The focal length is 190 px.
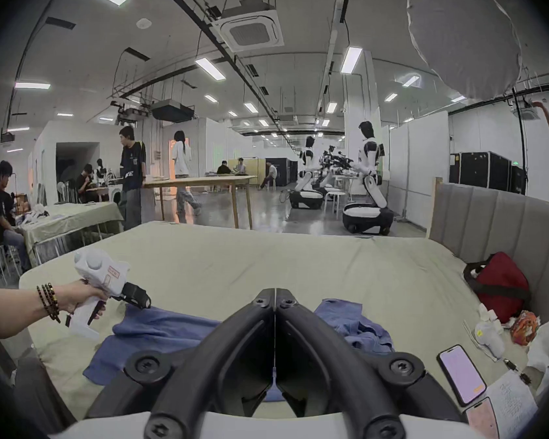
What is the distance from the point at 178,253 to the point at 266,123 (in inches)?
343.21

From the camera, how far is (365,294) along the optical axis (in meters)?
0.494

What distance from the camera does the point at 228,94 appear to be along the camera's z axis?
24.123 feet

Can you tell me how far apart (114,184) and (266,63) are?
6.652 meters

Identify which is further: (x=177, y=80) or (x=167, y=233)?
(x=177, y=80)

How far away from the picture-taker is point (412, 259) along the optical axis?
0.663 metres

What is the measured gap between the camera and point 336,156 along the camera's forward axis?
214.8 cm

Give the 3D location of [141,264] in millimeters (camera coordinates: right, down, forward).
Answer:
(-565, 195, 643)

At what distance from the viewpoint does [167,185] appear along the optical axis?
1988 millimetres

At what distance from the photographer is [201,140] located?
6.550 meters

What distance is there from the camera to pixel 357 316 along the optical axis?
0.390 meters

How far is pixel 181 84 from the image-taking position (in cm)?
626.5

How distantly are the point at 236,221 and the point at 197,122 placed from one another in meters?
6.445

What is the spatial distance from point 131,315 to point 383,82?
8.944 m

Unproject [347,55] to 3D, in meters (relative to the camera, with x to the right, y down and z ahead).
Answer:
(1.551, -3.447, 2.673)

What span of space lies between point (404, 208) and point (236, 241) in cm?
314.1

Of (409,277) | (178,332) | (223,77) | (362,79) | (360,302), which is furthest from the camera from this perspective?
(362,79)

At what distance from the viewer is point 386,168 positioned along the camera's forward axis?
3.564 m

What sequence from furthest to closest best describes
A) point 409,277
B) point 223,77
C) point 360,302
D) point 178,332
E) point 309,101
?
point 309,101 > point 223,77 > point 409,277 > point 360,302 > point 178,332

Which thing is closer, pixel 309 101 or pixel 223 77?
pixel 223 77

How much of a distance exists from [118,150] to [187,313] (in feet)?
26.008

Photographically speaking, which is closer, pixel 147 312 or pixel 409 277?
pixel 147 312

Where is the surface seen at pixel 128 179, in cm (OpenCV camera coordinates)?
(-186.9, -48.6, 184.4)
